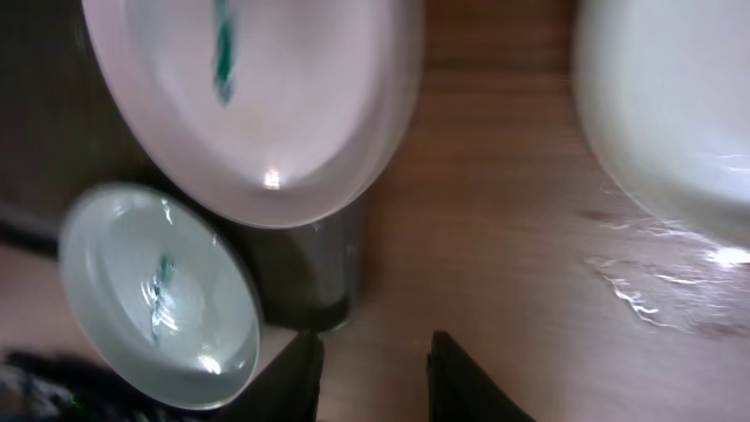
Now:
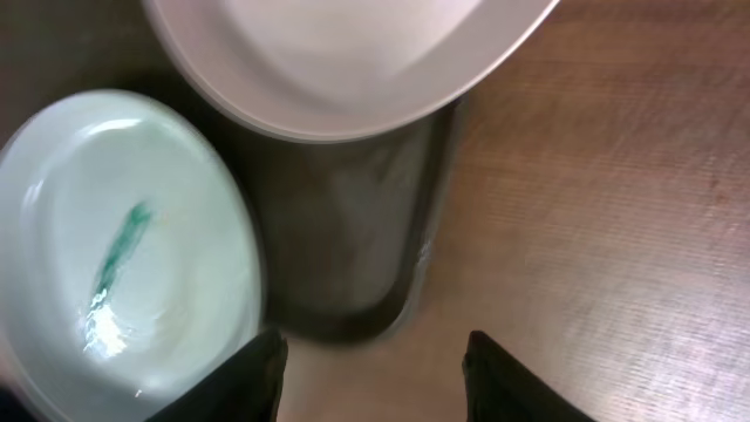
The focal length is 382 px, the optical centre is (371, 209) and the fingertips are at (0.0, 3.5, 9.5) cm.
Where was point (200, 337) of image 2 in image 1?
[231, 332]
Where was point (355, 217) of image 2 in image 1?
[310, 253]
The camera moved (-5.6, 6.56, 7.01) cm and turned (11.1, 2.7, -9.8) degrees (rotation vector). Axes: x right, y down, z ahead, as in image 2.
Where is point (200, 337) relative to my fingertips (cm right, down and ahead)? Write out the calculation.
Match in image 1: (231, 332)
Lens distortion: small
With the camera's turn undone = (231, 332) rotated by (-11.1, -2.7, 9.8) degrees = (170, 392)
Shift in y = 392 - 337 = 55 px
Pixels from centre = 392 - 209 = 183 px
Depth = (focal length * move down - pixels from centre * move ahead) / shift = (382 * 6.56 - 183 * 7.01) / 55 = (2505.92 - 1282.83) / 55 = 1223.09 / 55 = 22.2 cm
Right of the camera = (x - centre x) * depth / focal length = (200 - 371) * 22.2 / 382 = -9.9 cm
Down from the camera = (y - centre y) * depth / focal length = (337 - 209) * 22.2 / 382 = 7.4 cm
From the fingertips = (right, down, depth) - fingertips = (-9.9, 7.4, 22.2) - (0.0, 3.5, 9.5) = (-9.9, 3.9, 12.7) cm
Between the fingers? no
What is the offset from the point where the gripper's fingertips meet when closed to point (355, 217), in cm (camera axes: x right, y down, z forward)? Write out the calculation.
Match in image 1: (310, 253)
Lens distortion: small
With the camera's turn undone = (310, 253) rotated by (-11.1, -2.7, 9.8) degrees = (275, 318)
Shift in y = 318 - 217 = 101 px
Pixels from centre = 318 - 209 = 109 px
Depth = (focal length * move down - pixels from centre * move ahead) / shift = (382 * 6.56 - 109 * 7.01) / 101 = (2505.92 - 764.09) / 101 = 1741.83 / 101 = 17.2 cm
Right of the camera = (x - centre x) * depth / focal length = (355 - 371) * 17.2 / 382 = -0.7 cm
Down from the camera = (y - centre y) * depth / focal length = (217 - 209) * 17.2 / 382 = 0.4 cm
From the fingertips = (right, down, depth) - fingertips = (-0.7, 0.4, 17.2) - (0.0, 3.5, 9.5) = (-0.7, -3.1, 7.7) cm
Between the fingers? no
